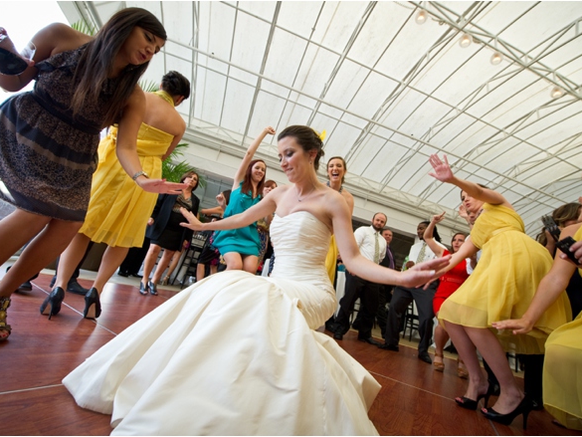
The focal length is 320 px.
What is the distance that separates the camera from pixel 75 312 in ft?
6.99

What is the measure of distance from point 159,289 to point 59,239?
12.9 feet

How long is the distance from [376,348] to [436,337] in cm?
73

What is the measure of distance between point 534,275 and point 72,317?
2.90 meters

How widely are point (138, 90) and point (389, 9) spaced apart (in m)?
9.37

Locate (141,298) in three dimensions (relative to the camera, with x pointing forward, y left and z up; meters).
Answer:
(3.59, 1.69, -0.90)

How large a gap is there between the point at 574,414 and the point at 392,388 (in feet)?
2.98

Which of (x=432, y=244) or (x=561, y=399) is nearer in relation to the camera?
(x=561, y=399)

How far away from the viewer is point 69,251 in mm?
2083

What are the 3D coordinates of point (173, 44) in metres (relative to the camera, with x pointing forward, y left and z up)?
(10.41, 3.86, 5.71)

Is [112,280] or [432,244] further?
[112,280]

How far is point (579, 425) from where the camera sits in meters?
1.86

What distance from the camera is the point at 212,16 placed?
9.44 metres

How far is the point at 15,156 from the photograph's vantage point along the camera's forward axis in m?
1.22

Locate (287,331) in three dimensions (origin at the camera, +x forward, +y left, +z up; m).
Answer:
(1.00, 0.01, -0.36)

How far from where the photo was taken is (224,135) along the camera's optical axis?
12.7m

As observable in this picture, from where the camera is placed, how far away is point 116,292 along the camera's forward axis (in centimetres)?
357

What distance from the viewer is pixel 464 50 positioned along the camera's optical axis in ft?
31.0

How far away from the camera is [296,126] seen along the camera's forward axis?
69.2 inches

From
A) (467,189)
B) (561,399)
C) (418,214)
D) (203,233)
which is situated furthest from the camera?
(418,214)

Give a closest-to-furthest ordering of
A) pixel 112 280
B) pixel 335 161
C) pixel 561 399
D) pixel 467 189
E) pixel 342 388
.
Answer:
pixel 342 388
pixel 561 399
pixel 467 189
pixel 335 161
pixel 112 280

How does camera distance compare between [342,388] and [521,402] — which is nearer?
[342,388]

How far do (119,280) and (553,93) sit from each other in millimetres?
12752
